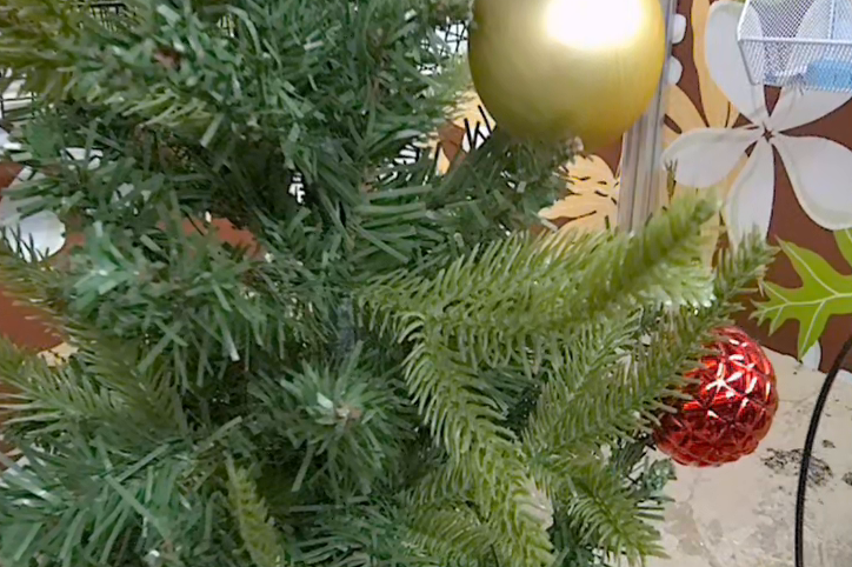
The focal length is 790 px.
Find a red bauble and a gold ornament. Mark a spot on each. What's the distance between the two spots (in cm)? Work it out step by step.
Red bauble: pixel (718, 422), depth ≈ 30.1 cm
Gold ornament: pixel (568, 26), depth ≈ 21.2 cm
Gap in the image plane ≈ 11.8 cm
Depth gap = 30.1 - 21.2 = 8.9 cm
Total distance = √(gap in the image plane² + depth gap²) = √(11.8² + 8.9²) = 14.8 cm
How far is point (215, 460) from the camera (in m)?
0.220
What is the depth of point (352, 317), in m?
0.241
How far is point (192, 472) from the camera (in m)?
0.217
